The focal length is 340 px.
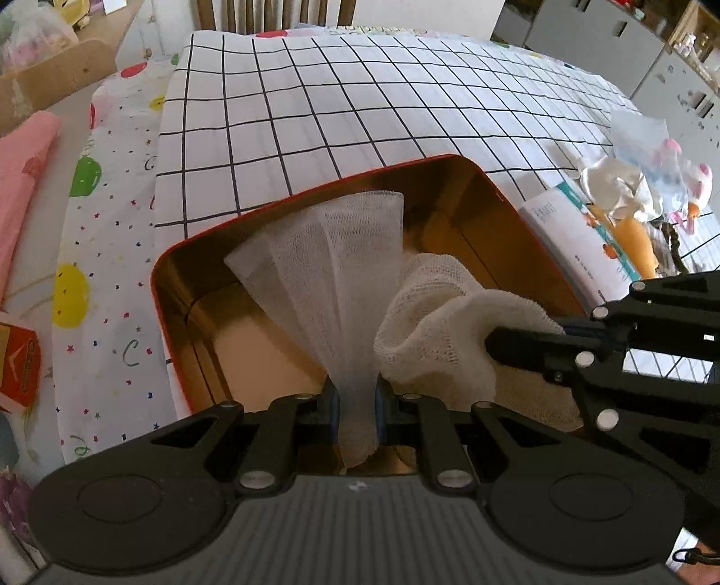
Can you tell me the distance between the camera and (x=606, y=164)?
266mm

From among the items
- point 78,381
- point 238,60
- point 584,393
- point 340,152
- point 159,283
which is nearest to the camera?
point 584,393

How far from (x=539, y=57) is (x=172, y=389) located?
733mm

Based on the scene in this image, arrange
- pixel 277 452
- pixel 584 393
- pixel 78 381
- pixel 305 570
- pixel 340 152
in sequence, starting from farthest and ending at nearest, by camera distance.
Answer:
pixel 340 152 → pixel 78 381 → pixel 584 393 → pixel 277 452 → pixel 305 570

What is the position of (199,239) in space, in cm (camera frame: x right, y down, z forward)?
(-7.0, -2.7, 13.7)

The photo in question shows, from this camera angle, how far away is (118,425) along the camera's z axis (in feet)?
0.499

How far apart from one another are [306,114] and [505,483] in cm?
30.1

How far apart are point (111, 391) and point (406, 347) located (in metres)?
0.175

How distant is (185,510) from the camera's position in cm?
4.4

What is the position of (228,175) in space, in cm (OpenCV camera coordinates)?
(-9.6, -9.4, 22.9)

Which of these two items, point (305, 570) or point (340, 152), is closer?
point (305, 570)

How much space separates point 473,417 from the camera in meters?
0.090

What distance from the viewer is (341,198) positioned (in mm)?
155

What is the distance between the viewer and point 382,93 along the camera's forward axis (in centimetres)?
29.5

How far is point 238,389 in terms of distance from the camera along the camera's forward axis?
17.2cm

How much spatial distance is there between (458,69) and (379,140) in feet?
0.702

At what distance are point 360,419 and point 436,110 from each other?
30.5cm

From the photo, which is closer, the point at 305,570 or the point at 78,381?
the point at 305,570

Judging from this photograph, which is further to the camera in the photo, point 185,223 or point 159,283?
point 185,223

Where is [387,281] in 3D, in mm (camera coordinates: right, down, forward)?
(13, -7, 135)

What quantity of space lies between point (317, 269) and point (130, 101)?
1.069 ft

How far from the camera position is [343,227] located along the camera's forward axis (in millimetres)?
139

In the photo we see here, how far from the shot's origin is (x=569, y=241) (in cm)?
21.9
